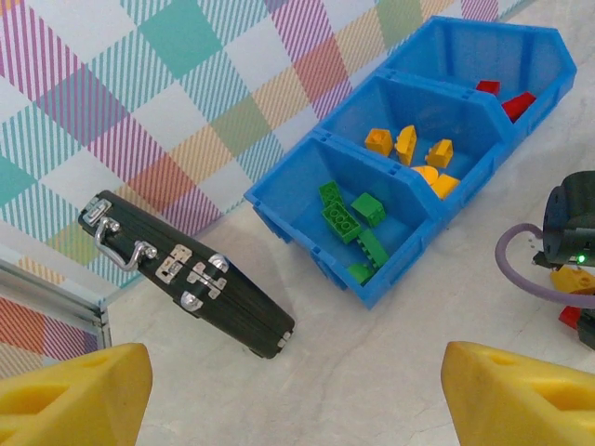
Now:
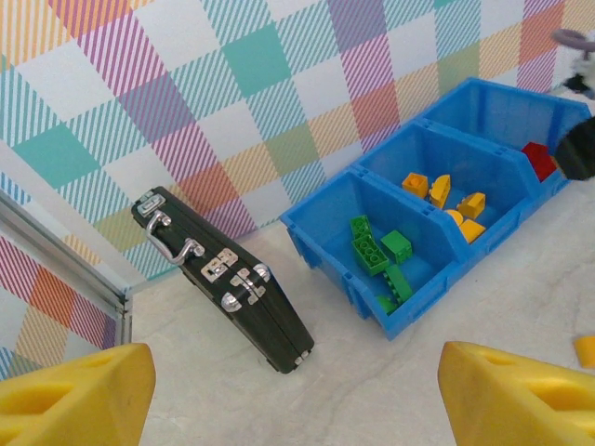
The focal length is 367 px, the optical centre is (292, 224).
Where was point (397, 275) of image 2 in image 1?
[371, 240]
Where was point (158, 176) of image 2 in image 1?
[103, 179]
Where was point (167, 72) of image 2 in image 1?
[84, 65]
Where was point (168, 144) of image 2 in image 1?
[106, 143]
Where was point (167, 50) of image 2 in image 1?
[77, 39]
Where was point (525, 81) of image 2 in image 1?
[472, 11]
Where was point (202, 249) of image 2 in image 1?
[154, 250]
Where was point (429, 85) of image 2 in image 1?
[371, 33]
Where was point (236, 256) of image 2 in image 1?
[190, 251]
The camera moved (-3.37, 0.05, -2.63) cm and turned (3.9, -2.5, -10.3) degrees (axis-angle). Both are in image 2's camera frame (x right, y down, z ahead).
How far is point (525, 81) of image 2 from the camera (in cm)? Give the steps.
Match in image 1: (472, 11)
Lens distortion: small
Without the rotation = (472, 11) rotated by (-3.9, 2.5, 10.3) degrees = (519, 74)
Disparity in y = 74 - 81 = -7 px, too small to triangulate
Depth ≈ 75.3 cm
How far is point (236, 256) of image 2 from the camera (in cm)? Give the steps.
Match in image 1: (190, 251)
Lens distortion: small
Without the rotation = (190, 251) rotated by (-3.9, 2.5, 10.3) degrees = (201, 258)
Disparity in x = 201 - 236 = -35 px
Pixels from centre = 201 - 292 = -91 px
Depth = (focal length * move right - pixels from centre * move ahead) / disparity = (367 * (-3.37) - (-91) * (-2.63)) / (-35) = (-1236.79 - 239.33) / (-35) = -1476.12 / (-35) = 42.2 cm
